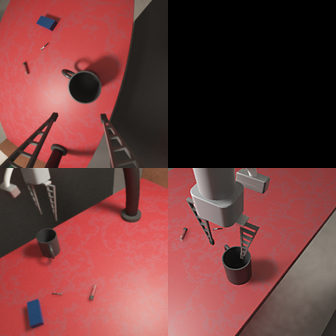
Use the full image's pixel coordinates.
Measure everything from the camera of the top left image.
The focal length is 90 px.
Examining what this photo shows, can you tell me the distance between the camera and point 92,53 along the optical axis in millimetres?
254

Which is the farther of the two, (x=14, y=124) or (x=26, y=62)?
(x=14, y=124)

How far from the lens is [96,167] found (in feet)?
4.299

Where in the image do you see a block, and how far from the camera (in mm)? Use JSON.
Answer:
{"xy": [47, 23], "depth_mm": 230}

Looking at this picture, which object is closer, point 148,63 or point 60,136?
point 60,136

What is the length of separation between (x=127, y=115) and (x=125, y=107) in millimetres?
97

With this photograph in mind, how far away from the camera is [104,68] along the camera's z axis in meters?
0.257

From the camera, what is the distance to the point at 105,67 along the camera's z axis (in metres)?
0.256

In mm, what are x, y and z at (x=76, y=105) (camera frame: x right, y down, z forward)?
(-26, 72, 295)

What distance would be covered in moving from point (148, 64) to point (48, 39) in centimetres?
56.3

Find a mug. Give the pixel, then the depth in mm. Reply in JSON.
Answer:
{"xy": [83, 85], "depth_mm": 273}

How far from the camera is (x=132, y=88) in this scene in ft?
2.060

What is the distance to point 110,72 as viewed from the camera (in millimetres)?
257

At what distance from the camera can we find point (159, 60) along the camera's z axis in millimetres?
329

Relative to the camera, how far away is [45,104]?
0.316 m

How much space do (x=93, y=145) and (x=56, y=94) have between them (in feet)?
0.890

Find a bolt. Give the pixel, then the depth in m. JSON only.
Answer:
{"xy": [44, 46], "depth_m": 0.265}

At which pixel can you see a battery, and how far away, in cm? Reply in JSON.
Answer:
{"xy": [25, 68], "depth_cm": 28.6}

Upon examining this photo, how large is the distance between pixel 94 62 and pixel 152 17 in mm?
624

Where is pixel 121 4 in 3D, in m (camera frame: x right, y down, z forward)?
(0.124, -0.276, 0.200)

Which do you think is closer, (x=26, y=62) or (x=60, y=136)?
(x=26, y=62)
